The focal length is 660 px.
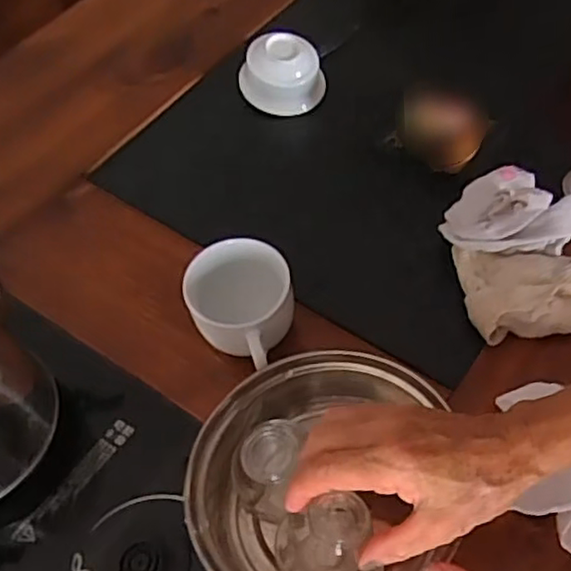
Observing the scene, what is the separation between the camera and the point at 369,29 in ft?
2.490

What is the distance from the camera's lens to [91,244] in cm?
59.8

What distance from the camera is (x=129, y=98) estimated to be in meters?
0.702

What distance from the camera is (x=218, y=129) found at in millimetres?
678

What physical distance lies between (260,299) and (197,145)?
0.773ft

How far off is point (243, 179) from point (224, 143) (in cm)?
5.6

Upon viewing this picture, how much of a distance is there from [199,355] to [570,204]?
0.327 metres

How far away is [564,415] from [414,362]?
189 mm

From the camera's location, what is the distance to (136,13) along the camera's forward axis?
29.08 inches

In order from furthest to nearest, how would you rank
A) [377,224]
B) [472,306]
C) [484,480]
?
1. [377,224]
2. [472,306]
3. [484,480]

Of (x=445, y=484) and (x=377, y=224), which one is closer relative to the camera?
(x=445, y=484)

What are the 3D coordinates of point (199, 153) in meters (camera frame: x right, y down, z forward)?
(-0.076, -0.121, 0.659)

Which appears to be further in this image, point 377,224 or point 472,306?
point 377,224

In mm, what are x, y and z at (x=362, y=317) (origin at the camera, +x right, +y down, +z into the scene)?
(65, 27, 539)

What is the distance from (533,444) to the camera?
31.9 cm

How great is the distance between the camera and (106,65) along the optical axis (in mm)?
724

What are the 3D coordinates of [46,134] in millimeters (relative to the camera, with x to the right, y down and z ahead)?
(-214, -136, 674)

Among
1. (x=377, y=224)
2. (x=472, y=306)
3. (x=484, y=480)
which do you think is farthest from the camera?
(x=377, y=224)

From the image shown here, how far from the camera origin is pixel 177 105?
0.696m

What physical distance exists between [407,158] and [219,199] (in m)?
0.180

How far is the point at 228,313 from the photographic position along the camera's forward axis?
18.93 inches

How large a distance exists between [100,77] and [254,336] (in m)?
0.367

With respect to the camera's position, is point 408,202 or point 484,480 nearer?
point 484,480
